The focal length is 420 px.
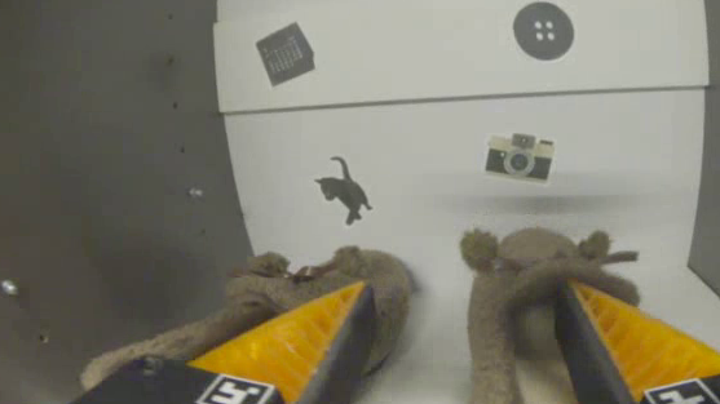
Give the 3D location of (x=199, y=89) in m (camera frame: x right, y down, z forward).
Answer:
(-0.114, -0.081, 0.263)

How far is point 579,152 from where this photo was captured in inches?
8.73

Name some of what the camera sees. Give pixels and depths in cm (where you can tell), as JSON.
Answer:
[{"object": "open shoe cabinet", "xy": [66, 85]}, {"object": "white shelf", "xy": [401, 58], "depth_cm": 23.3}, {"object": "white back wall", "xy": [428, 173], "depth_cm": 25.4}]

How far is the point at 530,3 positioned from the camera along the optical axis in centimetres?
19.8

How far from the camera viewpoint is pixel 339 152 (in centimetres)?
26.7

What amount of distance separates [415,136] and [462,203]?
0.06 metres

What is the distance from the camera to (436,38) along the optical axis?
0.22 metres

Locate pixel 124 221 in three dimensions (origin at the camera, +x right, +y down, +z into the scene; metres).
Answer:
(-0.135, 0.020, 0.207)

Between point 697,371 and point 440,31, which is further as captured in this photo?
point 440,31

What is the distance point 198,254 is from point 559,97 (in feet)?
0.85

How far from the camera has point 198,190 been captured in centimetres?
27.0

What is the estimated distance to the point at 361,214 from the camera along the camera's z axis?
27.9cm

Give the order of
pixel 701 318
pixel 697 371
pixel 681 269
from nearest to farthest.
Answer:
1. pixel 697 371
2. pixel 701 318
3. pixel 681 269

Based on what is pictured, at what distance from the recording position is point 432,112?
0.24m

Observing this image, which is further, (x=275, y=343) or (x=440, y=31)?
(x=440, y=31)

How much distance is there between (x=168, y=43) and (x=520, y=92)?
0.22 metres

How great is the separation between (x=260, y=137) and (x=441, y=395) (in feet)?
0.70

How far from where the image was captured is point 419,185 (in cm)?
25.9
